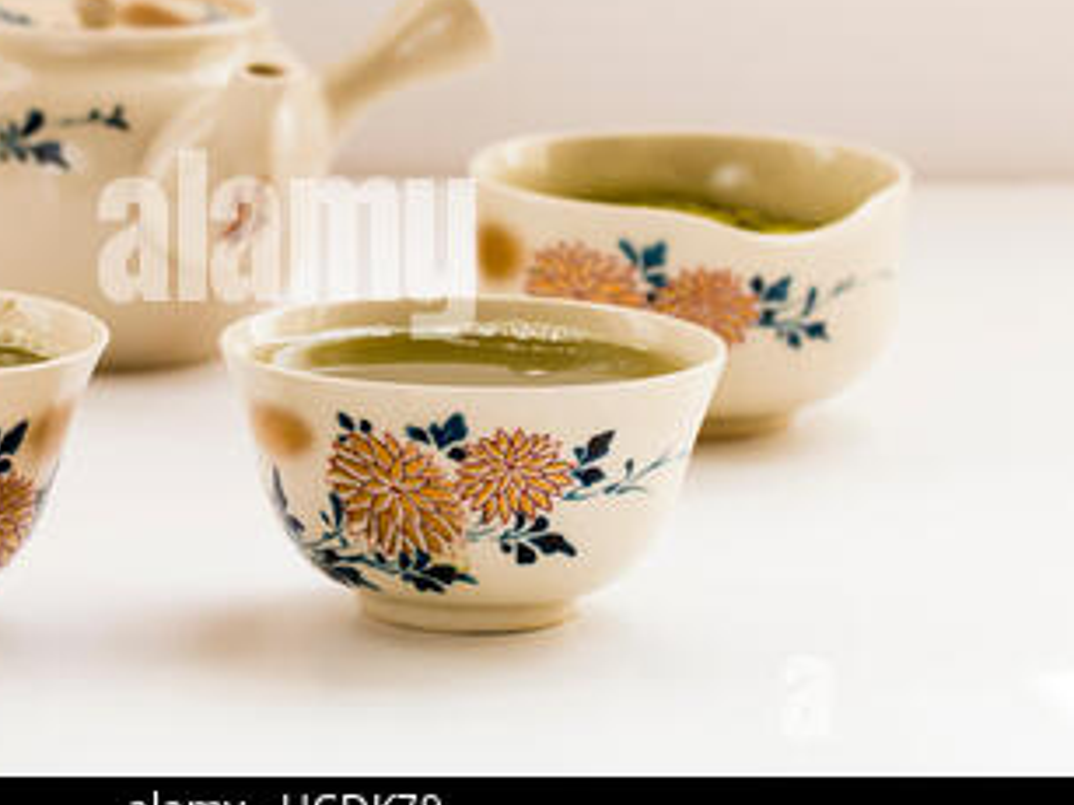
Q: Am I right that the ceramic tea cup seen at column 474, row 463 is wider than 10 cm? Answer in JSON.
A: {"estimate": false}
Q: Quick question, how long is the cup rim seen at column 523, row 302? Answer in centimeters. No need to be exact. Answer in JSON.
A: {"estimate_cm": 9}
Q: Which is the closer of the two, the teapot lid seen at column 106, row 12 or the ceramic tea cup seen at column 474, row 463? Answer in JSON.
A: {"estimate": "ceramic tea cup"}
